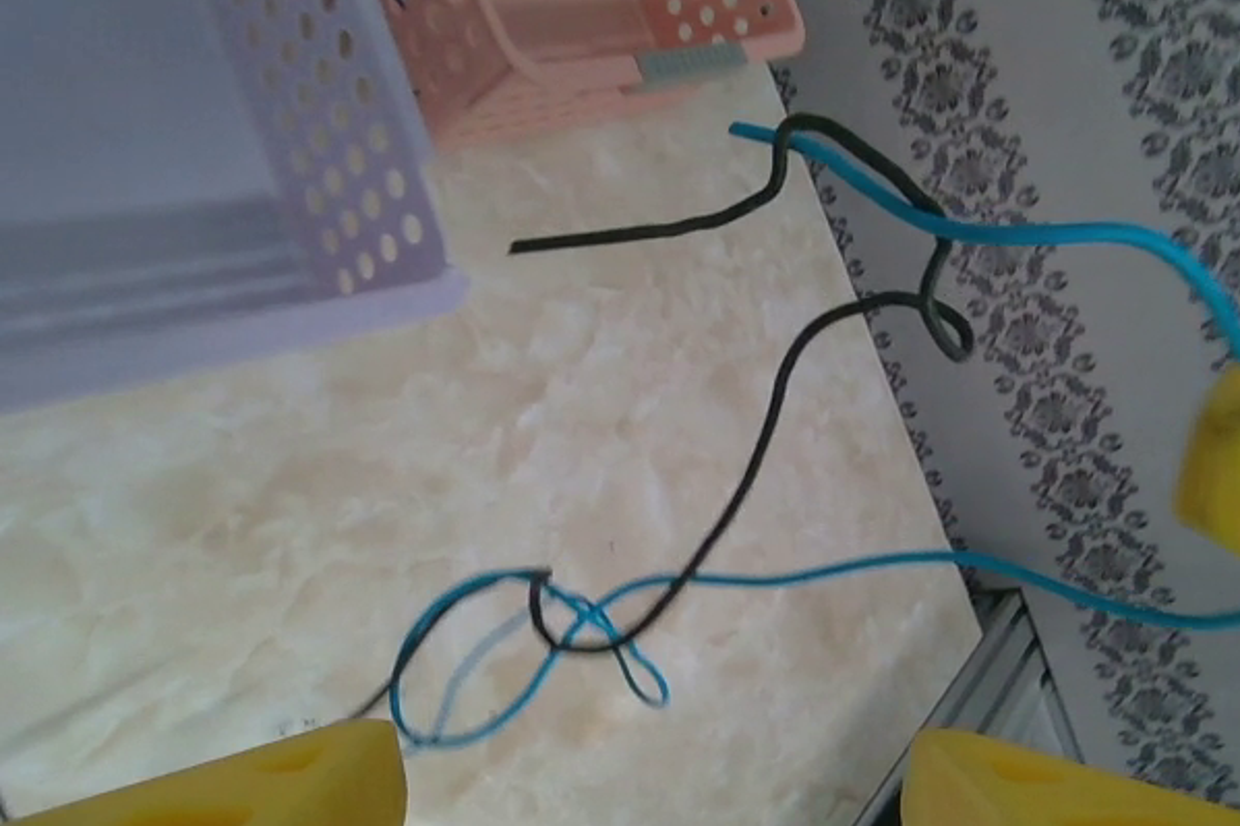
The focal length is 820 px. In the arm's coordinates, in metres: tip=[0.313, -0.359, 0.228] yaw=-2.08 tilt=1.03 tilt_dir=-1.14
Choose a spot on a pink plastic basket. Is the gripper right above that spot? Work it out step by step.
Pink plastic basket: pixel (559, 38)
Where the gripper would land: (158, 739)
Error right in the image ≈ 0.118 m
Error up in the image ≈ 0.333 m
Image right, in the arm's axes = (cos(yaw), sin(yaw)) = (cos(-2.08), sin(-2.08)) = (-0.487, -0.873)
Image up, in the arm's axes = (-sin(yaw), cos(yaw)) = (0.873, -0.487)
Move = error right × image right + error up × image up = 0.118 × (-0.487, -0.873) + 0.333 × (0.873, -0.487) = (0.233, -0.265) m
New position = tip + move = (0.313, -0.359) + (0.233, -0.265) = (0.546, -0.624) m
Distance to move = √(0.233² + (-0.265)²) = 0.353 m
Lined up (within 0.02 m)? 0.353 ≥ 0.02, so no
